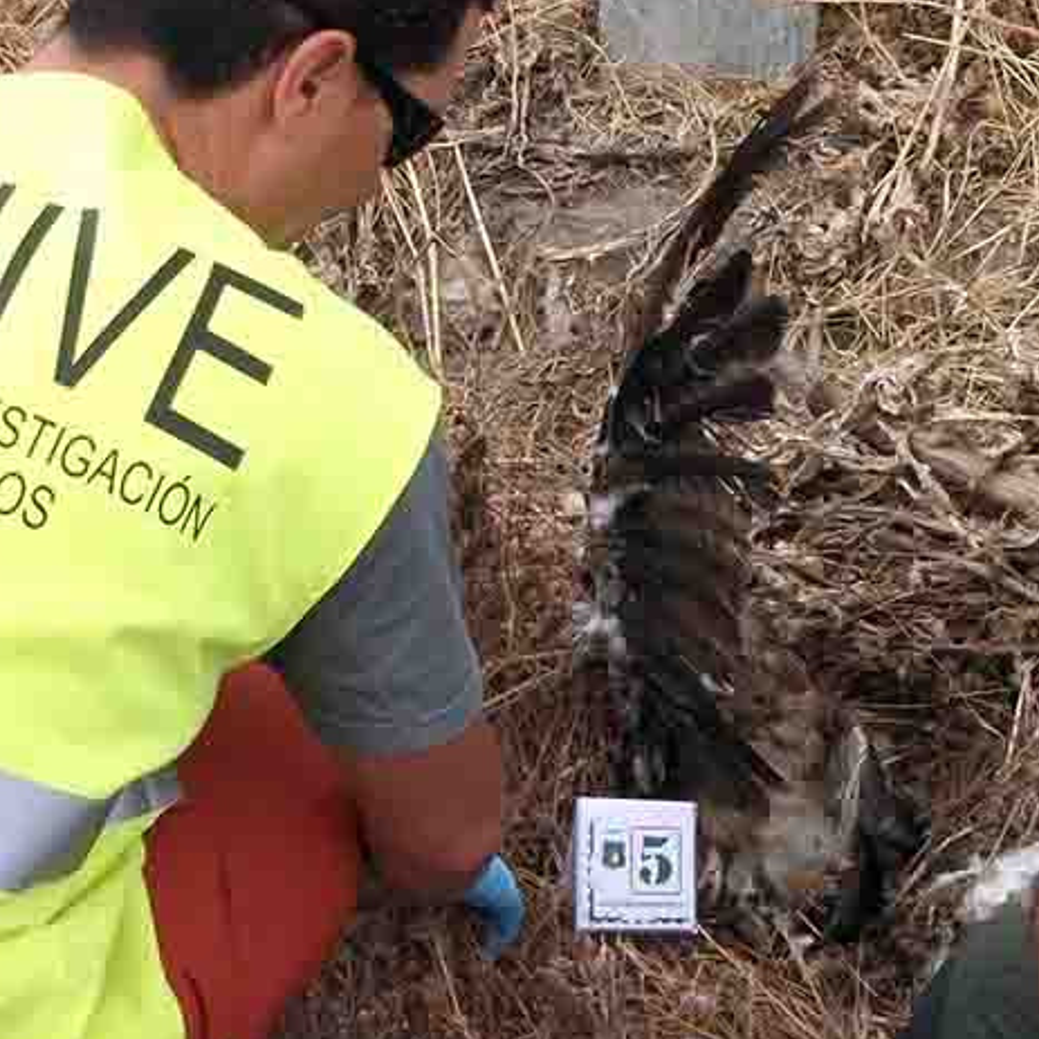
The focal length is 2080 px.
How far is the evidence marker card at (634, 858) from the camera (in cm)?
246.7
